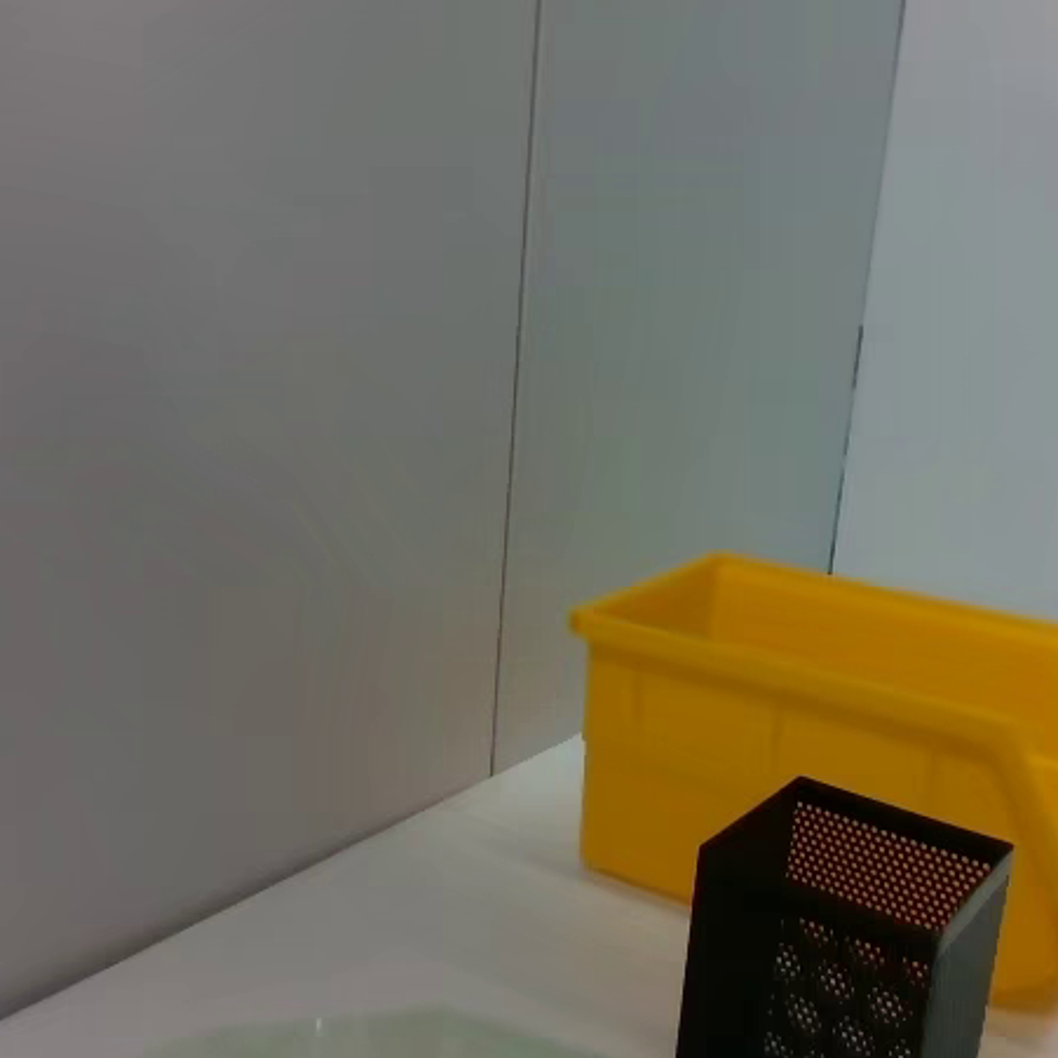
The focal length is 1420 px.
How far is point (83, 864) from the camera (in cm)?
51.8
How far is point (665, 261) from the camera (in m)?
0.76
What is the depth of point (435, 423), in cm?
62.7
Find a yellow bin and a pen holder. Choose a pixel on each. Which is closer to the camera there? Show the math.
Yellow bin: at (742, 676), depth: about 55.8 cm
Pen holder: at (845, 911), depth: about 38.8 cm
Comparison: 38.8 < 55.8
Answer: pen holder
